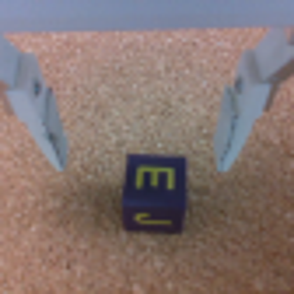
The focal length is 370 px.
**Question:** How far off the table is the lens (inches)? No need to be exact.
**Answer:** 8

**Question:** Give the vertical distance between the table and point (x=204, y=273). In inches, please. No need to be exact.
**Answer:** 0

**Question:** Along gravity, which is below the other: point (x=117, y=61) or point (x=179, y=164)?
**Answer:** point (x=117, y=61)

